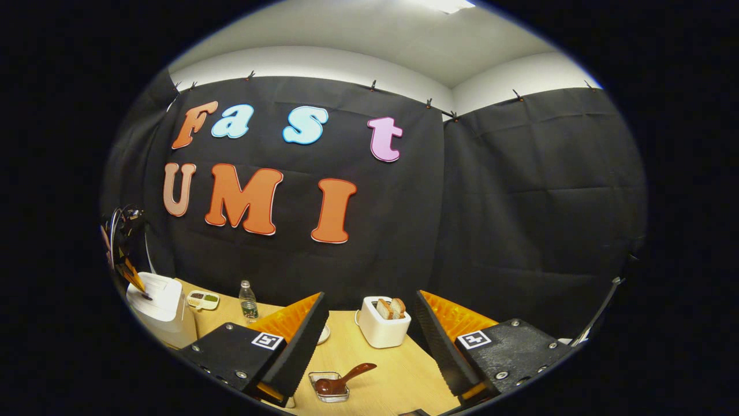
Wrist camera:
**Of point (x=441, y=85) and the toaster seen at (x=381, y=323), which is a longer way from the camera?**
point (x=441, y=85)

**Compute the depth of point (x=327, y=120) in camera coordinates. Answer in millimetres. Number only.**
750

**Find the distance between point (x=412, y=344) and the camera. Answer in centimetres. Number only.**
48.6

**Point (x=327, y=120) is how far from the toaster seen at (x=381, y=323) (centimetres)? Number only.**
93.0

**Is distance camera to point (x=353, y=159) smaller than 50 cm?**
No

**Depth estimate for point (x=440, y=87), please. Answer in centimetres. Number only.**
129.4

